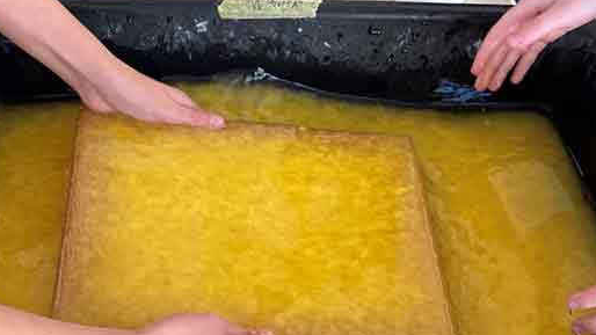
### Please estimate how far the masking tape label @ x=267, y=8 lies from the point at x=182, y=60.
10.2 cm

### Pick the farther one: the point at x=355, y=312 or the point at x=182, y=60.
the point at x=182, y=60

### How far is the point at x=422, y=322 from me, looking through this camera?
86.1 cm

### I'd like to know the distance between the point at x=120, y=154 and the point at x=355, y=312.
26.8 cm

